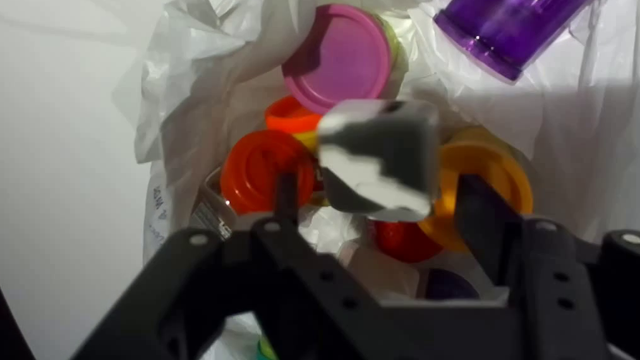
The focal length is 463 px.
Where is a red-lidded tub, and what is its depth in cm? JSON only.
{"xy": [261, 171], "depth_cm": 21.0}
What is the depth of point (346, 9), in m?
0.198
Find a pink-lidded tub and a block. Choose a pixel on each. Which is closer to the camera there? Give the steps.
Pink-lidded tub: at (340, 61), depth ≈ 20.7 cm
Block: at (380, 158), depth ≈ 16.6 cm
Compare the depths: 16.6 < 20.7
Closer to the camera: block
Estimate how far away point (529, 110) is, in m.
0.228
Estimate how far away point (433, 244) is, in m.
0.233
